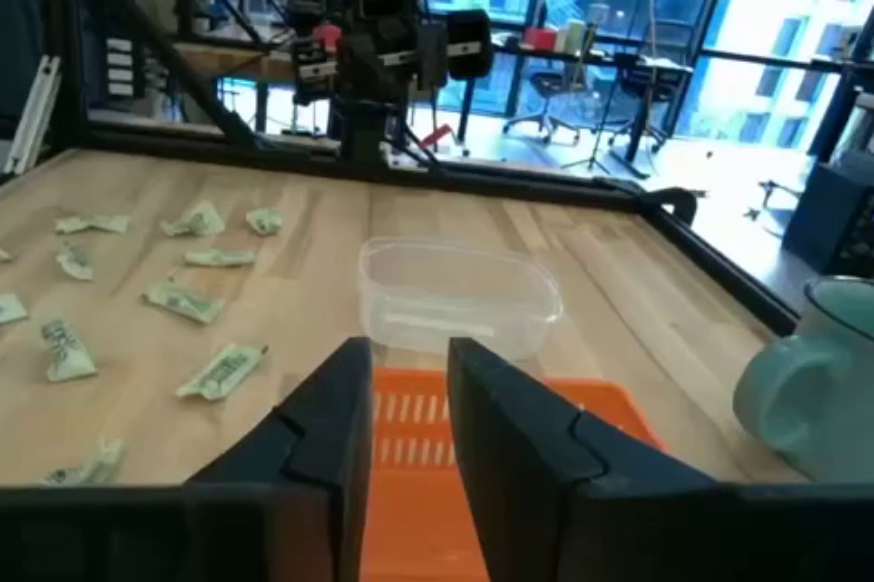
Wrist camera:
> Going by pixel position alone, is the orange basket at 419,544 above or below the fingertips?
below
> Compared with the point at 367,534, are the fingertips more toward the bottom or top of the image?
top
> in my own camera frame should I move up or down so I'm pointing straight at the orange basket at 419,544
down
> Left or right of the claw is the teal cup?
right
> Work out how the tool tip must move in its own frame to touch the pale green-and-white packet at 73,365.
left by 182 mm / down by 116 mm / forward by 204 mm
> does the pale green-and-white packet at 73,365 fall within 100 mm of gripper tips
no
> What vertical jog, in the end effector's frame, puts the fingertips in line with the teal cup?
down by 112 mm
